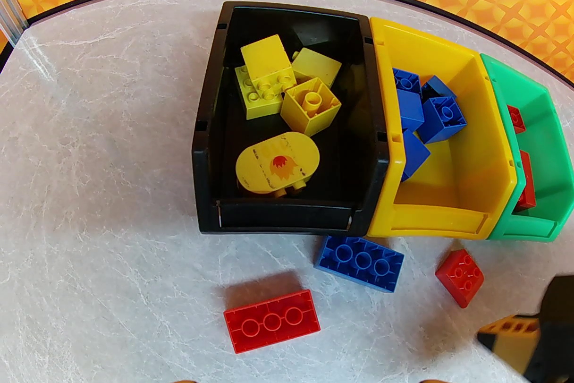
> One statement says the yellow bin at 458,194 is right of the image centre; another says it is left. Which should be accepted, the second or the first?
the first
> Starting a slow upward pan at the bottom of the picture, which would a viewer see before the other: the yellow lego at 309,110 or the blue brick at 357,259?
the blue brick
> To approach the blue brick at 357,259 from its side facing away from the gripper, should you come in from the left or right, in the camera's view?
right
